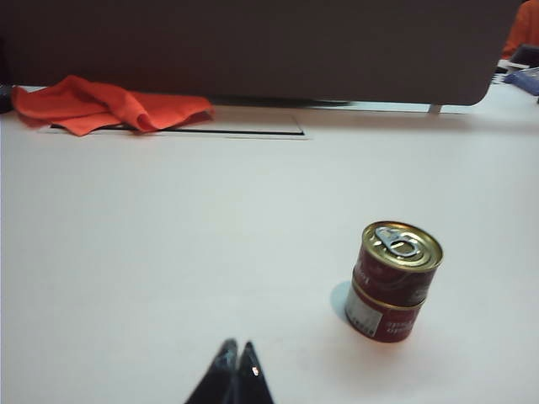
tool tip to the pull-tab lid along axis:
14.2 centimeters
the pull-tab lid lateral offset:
9.3 centimeters right
